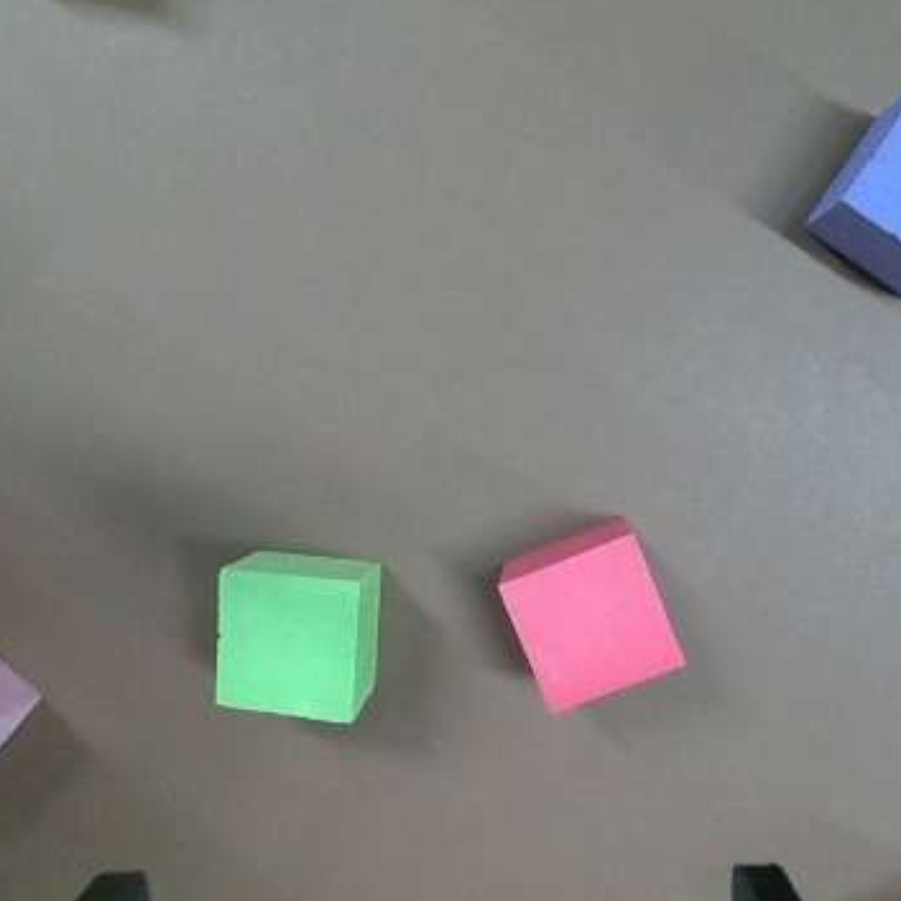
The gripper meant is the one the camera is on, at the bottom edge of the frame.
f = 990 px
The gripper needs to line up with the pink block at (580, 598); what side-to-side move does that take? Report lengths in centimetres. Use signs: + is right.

4

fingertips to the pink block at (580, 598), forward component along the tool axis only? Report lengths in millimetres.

241

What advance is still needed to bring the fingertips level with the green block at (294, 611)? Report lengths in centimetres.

24

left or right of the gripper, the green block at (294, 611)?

left

